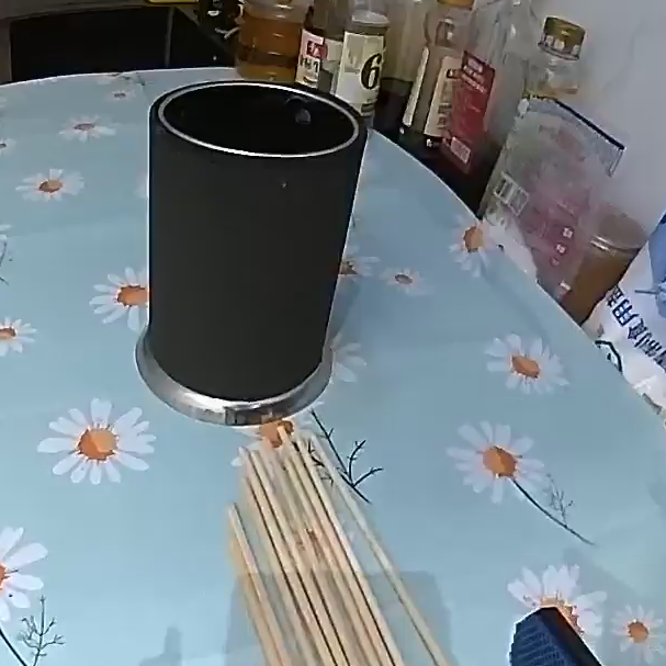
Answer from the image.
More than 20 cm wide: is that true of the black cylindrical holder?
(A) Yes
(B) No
(B) No
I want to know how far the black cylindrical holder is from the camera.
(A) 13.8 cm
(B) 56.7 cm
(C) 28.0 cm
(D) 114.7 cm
(C) 28.0 cm
